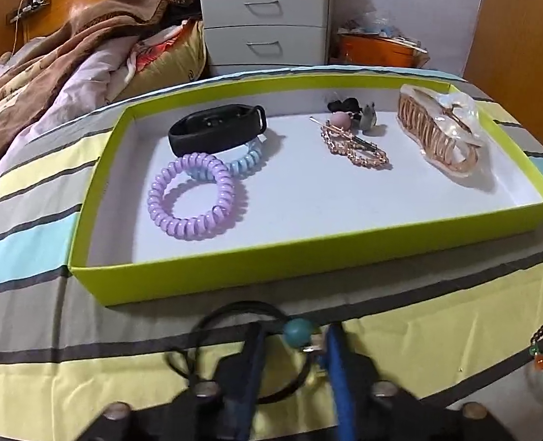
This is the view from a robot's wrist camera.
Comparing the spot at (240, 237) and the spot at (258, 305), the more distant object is the spot at (240, 237).
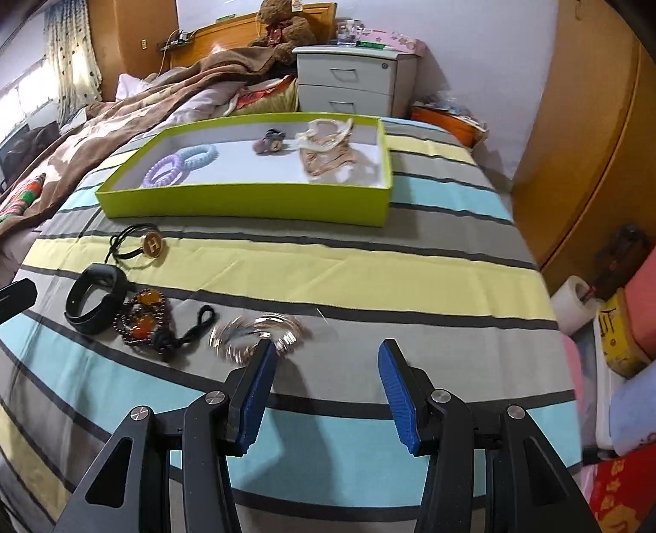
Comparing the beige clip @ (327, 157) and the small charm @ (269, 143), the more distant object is the small charm.
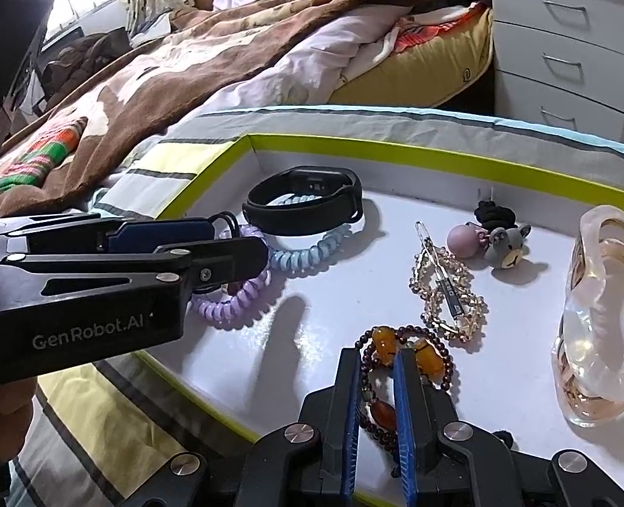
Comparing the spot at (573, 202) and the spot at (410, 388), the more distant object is the spot at (573, 202).
